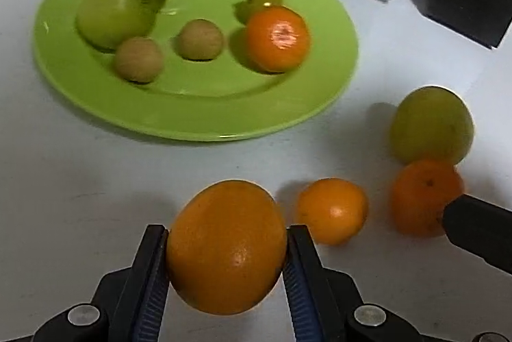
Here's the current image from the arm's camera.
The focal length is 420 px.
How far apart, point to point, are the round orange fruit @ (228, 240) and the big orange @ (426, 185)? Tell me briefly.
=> Around 132 mm.
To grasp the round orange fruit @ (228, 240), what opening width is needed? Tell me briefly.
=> 30 mm wide.
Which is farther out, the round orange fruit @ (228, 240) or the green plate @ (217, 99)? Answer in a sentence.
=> The green plate is deeper.
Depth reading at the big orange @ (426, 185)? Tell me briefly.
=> 188 mm.
